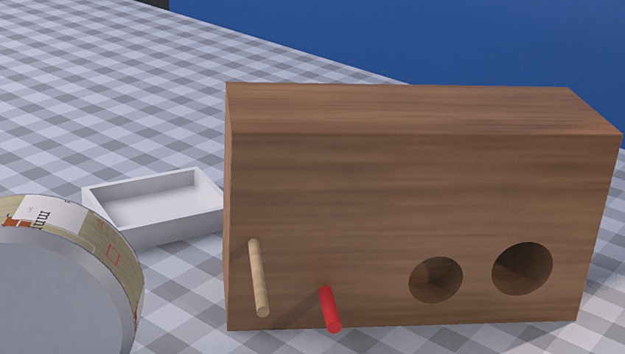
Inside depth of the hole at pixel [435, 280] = 2 cm
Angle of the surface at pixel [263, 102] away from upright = 90°
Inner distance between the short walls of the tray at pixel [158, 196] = 7 cm
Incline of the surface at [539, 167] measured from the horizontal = 90°
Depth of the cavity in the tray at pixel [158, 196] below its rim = 1 cm
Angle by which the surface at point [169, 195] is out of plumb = 90°
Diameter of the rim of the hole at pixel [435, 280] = 3 cm
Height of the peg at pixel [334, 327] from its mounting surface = 3 cm
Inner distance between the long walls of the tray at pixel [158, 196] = 5 cm
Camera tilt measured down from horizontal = 26°
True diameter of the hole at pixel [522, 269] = 3 cm
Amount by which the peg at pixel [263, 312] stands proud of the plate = 5 cm
